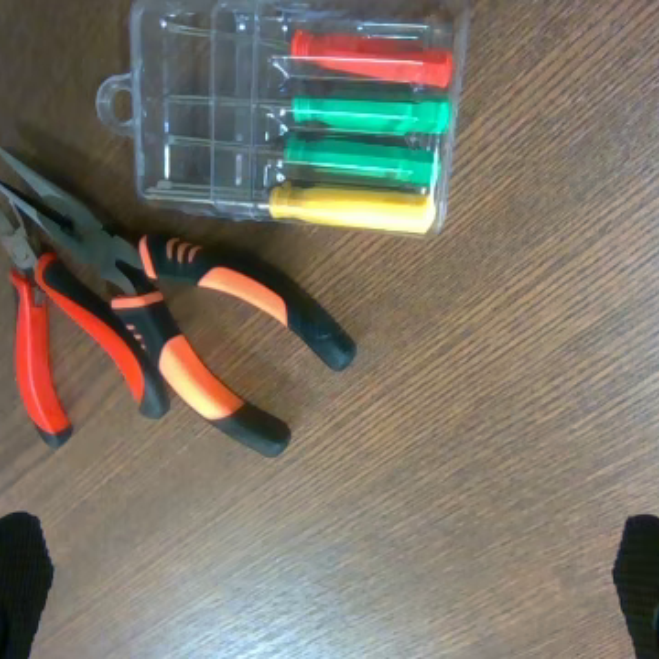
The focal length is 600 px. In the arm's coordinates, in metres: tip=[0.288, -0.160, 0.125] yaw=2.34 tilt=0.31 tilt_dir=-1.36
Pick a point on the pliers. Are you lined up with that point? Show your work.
Pliers: at (134, 323)
Spot straight below the gripper: (427, 328)
Gap right in the picture ≈ -0.113 m
Gap up in the picture ≈ -0.002 m
Picture right, in the arm's axes = (cos(yaw), sin(yaw)) = (cos(2.34), sin(2.34)) = (-0.696, 0.718)
Picture up, in the arm's axes = (-sin(yaw), cos(yaw)) = (-0.718, -0.696)
Move = gap right × picture right + gap up × picture up = -0.113 × (-0.696, 0.718) + (-0.002) × (-0.718, -0.696) = (0.080, -0.080) m
Goal = tip + move = (0.288, -0.160) + (0.080, -0.080) = (0.368, -0.240) m
Length of the move = √(0.080² + (-0.080)²) = 0.113 m
Lined up (within 0.02 m)? 0.113 ≥ 0.02, so no
